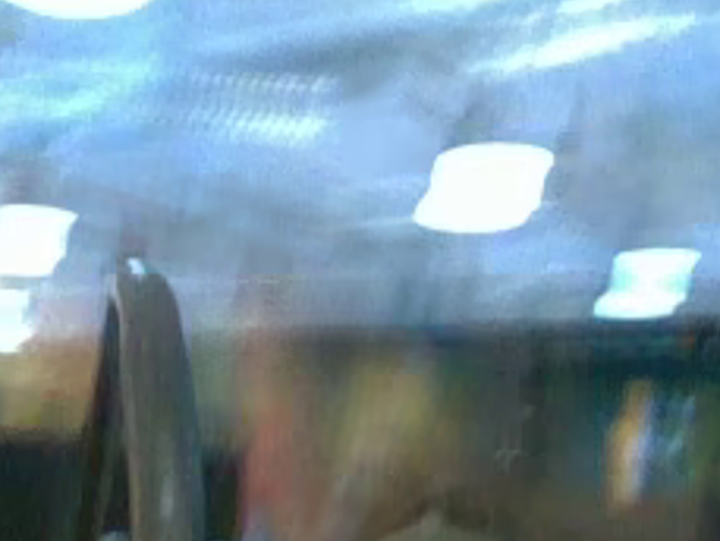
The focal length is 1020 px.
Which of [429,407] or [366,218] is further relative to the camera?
[429,407]

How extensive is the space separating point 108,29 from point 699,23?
41.3cm

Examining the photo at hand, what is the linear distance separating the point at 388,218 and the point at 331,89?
129mm

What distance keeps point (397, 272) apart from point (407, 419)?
3.322 feet

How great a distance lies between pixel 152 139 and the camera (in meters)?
0.86

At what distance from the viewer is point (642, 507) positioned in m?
1.79

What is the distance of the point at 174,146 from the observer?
2.838 feet

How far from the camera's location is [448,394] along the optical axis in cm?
184.7

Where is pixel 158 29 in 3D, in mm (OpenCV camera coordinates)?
(-153, -183, 758)

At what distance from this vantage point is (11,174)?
90.6cm

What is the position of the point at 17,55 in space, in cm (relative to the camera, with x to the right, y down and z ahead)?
(-28.2, -17.8, 80.4)

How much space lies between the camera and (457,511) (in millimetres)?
1803

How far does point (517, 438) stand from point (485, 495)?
0.11m

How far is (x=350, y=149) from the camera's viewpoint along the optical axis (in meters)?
0.82

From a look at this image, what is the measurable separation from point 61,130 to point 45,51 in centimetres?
9.6

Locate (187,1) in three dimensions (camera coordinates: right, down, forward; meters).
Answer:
(-0.127, -0.197, 0.732)

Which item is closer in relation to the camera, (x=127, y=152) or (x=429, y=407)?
(x=127, y=152)

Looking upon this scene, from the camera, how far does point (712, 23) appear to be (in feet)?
2.05

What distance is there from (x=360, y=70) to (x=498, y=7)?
0.12m

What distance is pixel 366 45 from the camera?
2.409ft
